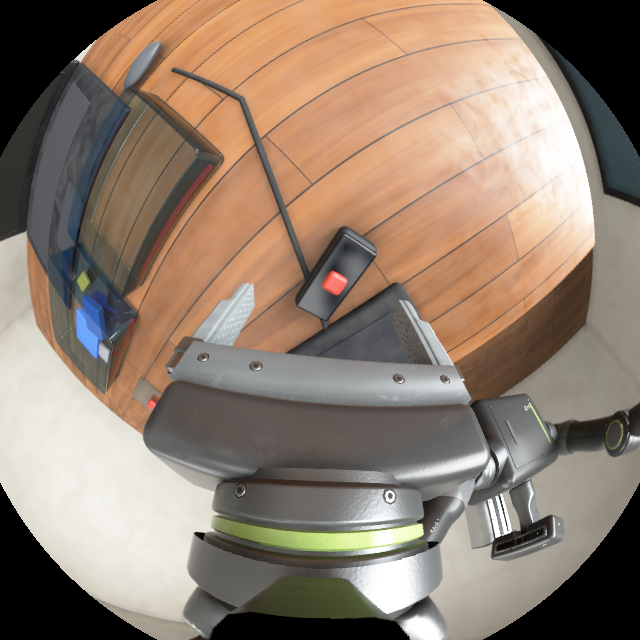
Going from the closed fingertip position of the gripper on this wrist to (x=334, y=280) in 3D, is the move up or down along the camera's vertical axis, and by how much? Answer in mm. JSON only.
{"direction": "up", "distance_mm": 27}

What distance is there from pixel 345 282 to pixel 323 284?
0.89 inches

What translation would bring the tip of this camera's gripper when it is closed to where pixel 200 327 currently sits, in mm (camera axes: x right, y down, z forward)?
(-68, 17, -59)

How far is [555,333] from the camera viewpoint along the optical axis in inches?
47.75

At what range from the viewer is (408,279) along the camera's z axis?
0.254m

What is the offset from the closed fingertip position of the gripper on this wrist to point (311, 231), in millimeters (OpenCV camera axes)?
(-14, -85, 64)

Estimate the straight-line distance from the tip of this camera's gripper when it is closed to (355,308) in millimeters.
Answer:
120

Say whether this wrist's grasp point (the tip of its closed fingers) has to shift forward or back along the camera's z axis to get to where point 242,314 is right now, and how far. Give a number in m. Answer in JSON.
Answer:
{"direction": "back", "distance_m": 0.024}

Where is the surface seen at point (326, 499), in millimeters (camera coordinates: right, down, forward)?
(1, 34, 31)

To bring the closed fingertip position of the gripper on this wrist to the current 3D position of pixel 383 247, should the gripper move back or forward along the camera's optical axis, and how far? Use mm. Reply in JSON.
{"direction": "forward", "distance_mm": 71}

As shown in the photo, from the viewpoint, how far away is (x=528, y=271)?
8.95 inches

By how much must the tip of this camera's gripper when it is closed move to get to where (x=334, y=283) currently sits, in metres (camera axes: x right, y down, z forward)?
(0.011, -0.024, 0.055)

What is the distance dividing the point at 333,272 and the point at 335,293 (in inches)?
0.89

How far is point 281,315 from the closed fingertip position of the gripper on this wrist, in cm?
13.8

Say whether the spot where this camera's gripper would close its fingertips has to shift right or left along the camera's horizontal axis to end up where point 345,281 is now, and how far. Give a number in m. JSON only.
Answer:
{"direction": "right", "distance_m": 0.022}

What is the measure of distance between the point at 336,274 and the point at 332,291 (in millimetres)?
19

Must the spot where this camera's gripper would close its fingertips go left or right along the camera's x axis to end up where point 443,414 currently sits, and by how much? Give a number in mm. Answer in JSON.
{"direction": "right", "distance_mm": 36}

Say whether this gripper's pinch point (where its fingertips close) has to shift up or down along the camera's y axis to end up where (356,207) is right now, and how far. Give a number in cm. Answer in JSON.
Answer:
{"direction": "up", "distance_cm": 10.9}

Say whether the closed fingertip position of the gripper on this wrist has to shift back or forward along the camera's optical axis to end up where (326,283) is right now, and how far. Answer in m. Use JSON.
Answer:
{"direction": "forward", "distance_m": 0.055}

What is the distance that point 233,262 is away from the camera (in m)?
0.249
